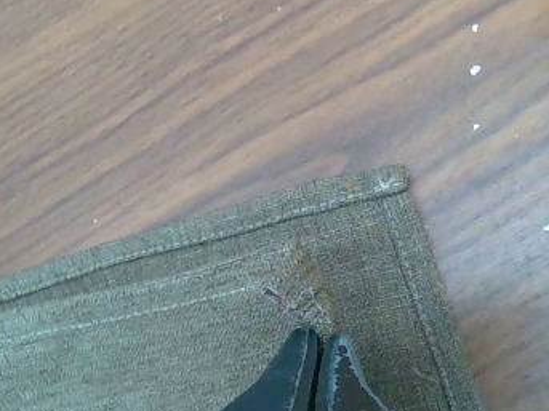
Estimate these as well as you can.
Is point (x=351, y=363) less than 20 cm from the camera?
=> yep
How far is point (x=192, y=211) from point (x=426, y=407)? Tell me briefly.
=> Taking depth into account, point (x=192, y=211) and point (x=426, y=407) are 10.1 cm apart.
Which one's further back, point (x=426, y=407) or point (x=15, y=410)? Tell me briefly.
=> Of point (x=426, y=407) and point (x=15, y=410), the more remote from the camera is point (x=15, y=410).
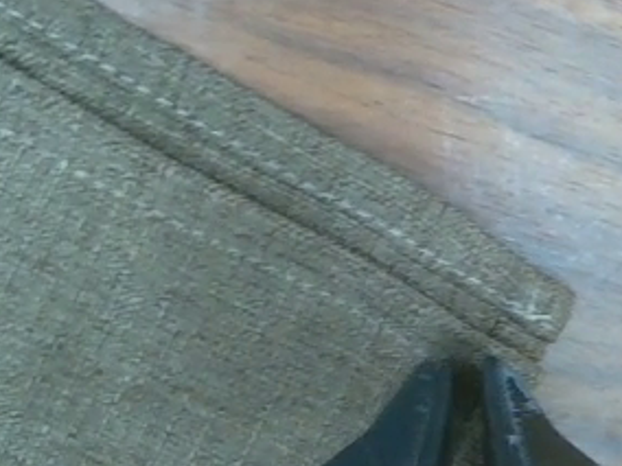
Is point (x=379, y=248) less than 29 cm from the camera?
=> yep
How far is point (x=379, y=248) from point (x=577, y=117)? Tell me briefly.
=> Taking depth into account, point (x=379, y=248) and point (x=577, y=117) are 4.1 cm apart.
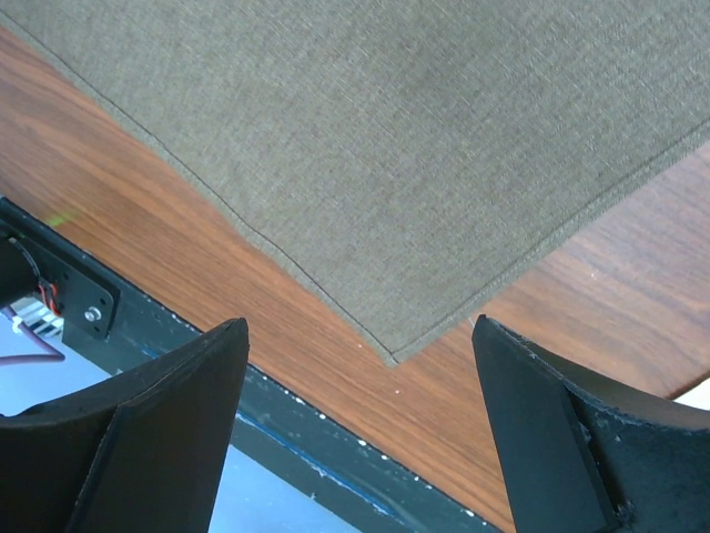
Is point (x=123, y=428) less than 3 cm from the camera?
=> nope
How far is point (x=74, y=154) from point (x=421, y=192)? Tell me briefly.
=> Taking depth into account, point (x=74, y=154) and point (x=421, y=192) are 26.9 cm apart.
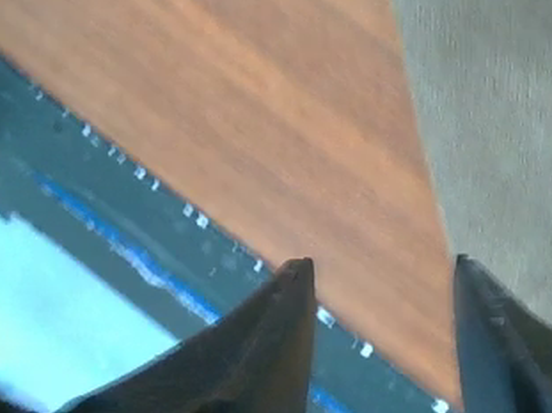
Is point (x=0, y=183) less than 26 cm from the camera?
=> nope
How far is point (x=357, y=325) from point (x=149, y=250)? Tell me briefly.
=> Taking depth into account, point (x=357, y=325) and point (x=149, y=250) are 11.4 cm apart.
